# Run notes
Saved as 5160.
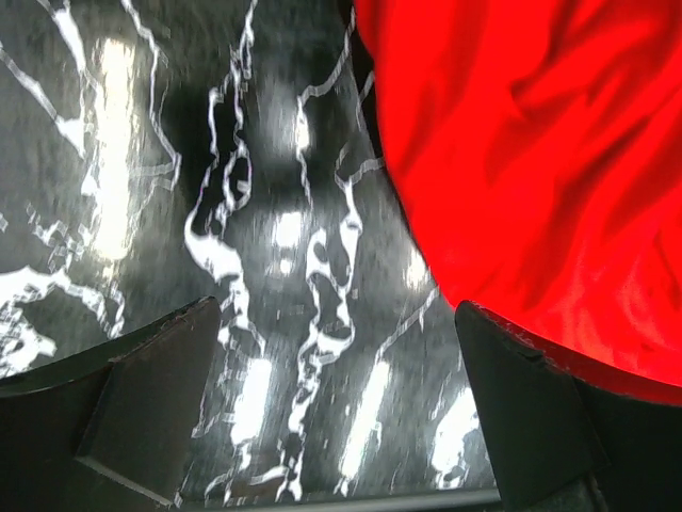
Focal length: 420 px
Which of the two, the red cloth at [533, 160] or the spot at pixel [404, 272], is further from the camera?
spot at pixel [404, 272]

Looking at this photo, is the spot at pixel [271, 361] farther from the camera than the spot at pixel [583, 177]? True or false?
true

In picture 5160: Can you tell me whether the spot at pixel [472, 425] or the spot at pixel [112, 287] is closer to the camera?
spot at pixel [112, 287]

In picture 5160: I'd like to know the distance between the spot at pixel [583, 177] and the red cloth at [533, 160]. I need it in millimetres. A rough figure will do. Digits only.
26

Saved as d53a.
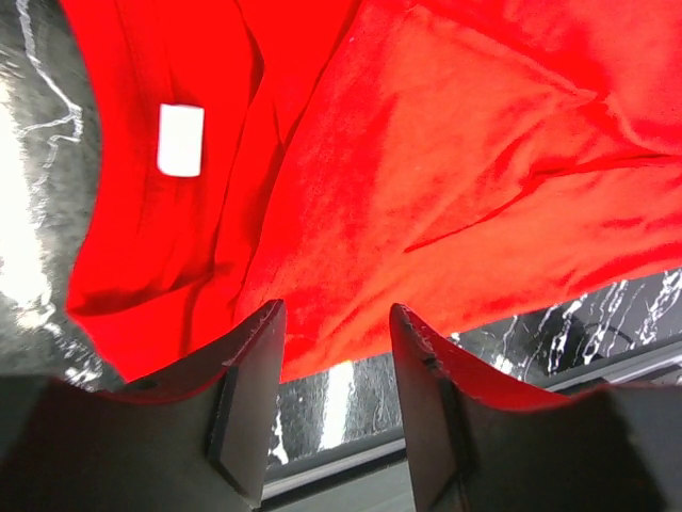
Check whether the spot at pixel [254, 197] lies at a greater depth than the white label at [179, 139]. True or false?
true

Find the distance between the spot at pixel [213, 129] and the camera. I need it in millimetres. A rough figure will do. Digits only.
168

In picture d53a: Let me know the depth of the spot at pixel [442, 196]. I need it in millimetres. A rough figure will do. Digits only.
232

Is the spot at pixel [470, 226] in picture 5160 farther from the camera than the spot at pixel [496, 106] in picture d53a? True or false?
false

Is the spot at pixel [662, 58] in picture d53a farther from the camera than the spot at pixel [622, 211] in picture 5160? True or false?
true

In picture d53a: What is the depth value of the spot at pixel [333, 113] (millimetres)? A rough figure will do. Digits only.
185

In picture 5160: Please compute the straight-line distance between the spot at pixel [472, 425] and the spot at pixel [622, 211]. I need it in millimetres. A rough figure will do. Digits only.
175

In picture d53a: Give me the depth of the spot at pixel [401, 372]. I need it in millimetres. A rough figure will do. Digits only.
127

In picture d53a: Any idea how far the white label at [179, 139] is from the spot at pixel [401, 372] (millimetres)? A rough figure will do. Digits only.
113

